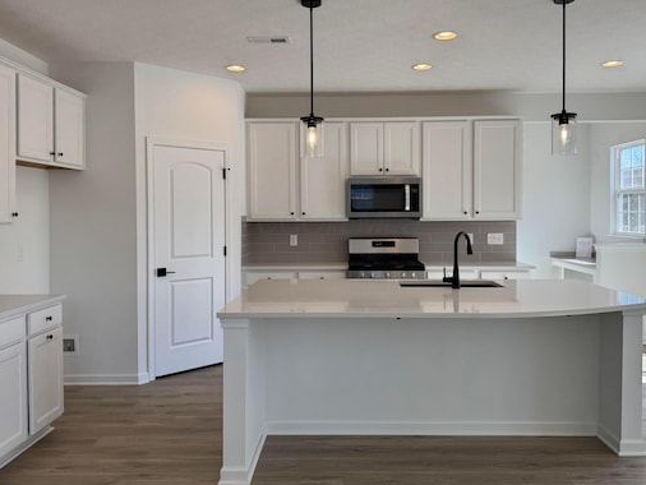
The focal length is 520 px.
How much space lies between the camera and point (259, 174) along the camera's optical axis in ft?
17.0

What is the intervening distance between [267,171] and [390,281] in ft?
6.92

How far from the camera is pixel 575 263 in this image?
19.5 ft

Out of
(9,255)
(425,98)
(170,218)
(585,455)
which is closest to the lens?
(585,455)

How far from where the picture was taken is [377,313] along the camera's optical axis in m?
2.52

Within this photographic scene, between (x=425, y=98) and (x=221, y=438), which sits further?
(x=425, y=98)

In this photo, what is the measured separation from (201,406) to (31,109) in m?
2.30

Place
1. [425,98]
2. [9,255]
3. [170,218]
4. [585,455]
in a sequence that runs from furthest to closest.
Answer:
1. [425,98]
2. [170,218]
3. [9,255]
4. [585,455]

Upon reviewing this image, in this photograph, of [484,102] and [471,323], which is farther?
[484,102]

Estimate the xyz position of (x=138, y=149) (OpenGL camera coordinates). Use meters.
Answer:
(-1.47, 0.74, -4.21)

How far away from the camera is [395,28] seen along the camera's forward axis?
3367 mm

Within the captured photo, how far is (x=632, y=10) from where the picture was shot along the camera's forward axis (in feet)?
9.87

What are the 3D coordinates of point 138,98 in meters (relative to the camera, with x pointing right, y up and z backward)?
(-1.48, 1.15, -4.19)

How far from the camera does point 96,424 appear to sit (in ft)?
11.4

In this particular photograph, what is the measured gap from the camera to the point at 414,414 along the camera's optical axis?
317 centimetres

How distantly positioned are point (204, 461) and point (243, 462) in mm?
366

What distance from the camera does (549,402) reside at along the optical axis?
10.3 feet

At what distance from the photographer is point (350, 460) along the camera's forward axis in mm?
2877

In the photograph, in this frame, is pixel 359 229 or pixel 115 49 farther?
pixel 359 229

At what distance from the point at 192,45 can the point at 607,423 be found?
364 cm

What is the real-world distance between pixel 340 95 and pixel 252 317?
3300 mm

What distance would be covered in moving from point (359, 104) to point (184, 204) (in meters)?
2.05

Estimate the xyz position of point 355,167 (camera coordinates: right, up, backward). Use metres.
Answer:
(0.32, 0.74, -5.13)
